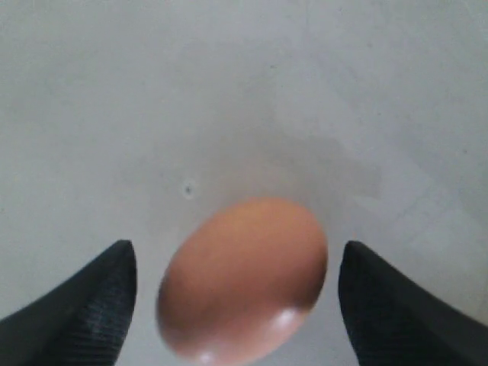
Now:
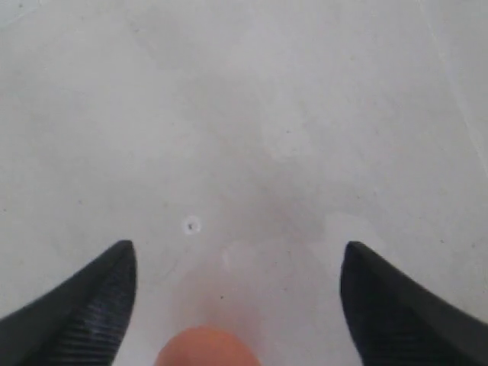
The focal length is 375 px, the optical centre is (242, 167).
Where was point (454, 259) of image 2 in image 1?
[476, 172]
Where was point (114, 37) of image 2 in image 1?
[59, 14]
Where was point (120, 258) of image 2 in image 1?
on the gripper
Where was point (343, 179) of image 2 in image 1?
[335, 111]
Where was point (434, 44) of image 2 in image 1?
out of view
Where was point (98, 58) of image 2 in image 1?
[49, 40]
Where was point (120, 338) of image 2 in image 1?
on the gripper
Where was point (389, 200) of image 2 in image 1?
[391, 124]
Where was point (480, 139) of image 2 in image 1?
[482, 31]
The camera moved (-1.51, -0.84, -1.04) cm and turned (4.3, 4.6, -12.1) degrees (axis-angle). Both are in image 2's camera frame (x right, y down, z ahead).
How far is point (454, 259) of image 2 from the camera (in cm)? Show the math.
In image 1: (476, 172)
Lens distortion: small
Corrected for the turn = (476, 172) rotated by (-4.3, -4.6, 12.1) degrees = (429, 243)
Disparity in x = 429 - 454 = -25 px
Pixels from centre = 429 - 242 = 187 px
Depth = (focal length * move right - pixels from centre * move ahead) / disparity = (375 * (-1.51) - 187 * (-1.04)) / (-25) = (-566.25 - (-194.48)) / (-25) = -371.77 / (-25) = 14.9 cm
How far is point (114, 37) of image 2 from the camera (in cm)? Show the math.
In image 1: (59, 14)
Lens distortion: small
Corrected for the turn = (59, 14) rotated by (-4.3, -4.6, 12.1) degrees = (61, 3)
Disparity in x = 61 - 114 = -53 px
Pixels from centre = 61 - 242 = -181 px
Depth = (focal length * move right - pixels from centre * move ahead) / disparity = (375 * (-1.51) - (-181) * (-1.04)) / (-53) = (-566.25 - 188.24) / (-53) = -754.49 / (-53) = 14.2 cm
